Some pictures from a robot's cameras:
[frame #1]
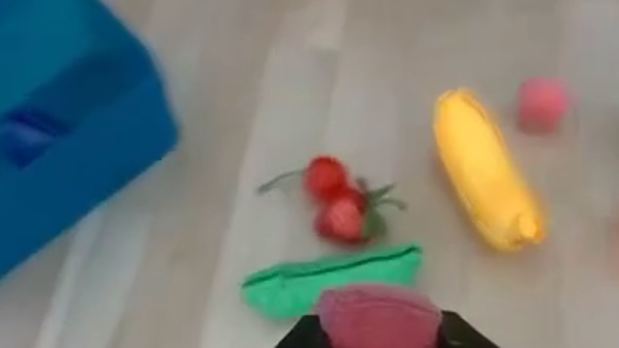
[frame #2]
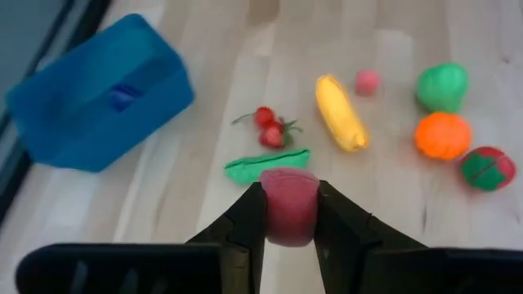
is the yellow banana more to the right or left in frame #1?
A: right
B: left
A
